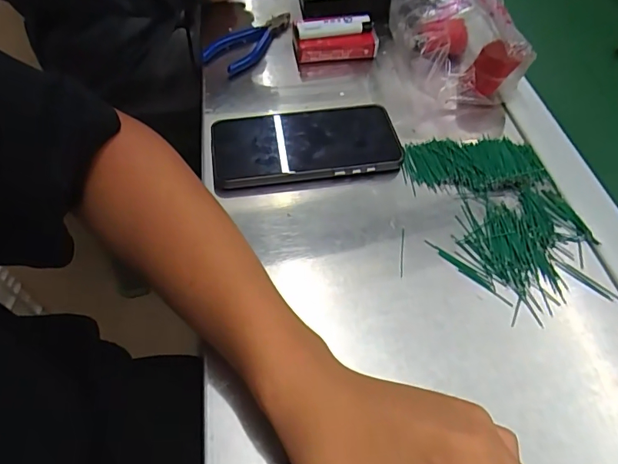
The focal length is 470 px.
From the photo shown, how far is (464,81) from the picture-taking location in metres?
0.456

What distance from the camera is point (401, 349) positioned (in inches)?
12.56

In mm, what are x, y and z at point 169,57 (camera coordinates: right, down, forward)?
(-209, -262, 674)

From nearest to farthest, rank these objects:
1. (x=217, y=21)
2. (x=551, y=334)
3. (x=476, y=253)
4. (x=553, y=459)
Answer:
(x=553, y=459) → (x=551, y=334) → (x=476, y=253) → (x=217, y=21)

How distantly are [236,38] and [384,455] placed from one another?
454 mm

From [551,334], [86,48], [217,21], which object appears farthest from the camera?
[86,48]

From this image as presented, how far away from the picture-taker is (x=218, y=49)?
51.1cm

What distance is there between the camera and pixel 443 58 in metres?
0.443

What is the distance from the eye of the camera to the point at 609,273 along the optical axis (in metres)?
0.355

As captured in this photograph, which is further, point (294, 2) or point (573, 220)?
point (294, 2)

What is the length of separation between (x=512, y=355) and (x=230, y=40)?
419 millimetres

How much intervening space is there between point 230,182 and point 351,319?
0.149m

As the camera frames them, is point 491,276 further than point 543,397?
Yes

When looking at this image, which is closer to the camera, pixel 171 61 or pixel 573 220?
pixel 573 220

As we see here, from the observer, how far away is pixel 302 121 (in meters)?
0.428

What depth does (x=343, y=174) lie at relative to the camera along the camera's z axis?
0.398 m

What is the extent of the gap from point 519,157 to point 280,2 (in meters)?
0.373

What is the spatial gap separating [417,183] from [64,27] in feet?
1.804

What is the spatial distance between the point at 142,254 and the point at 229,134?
155 millimetres

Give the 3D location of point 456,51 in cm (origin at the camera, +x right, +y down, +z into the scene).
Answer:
(15.8, -19.5, 49.6)

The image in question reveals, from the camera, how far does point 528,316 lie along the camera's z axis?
332 millimetres

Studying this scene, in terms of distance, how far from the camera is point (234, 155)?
396mm

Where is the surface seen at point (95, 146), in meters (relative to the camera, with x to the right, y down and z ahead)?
(-0.144, -0.058, 0.306)
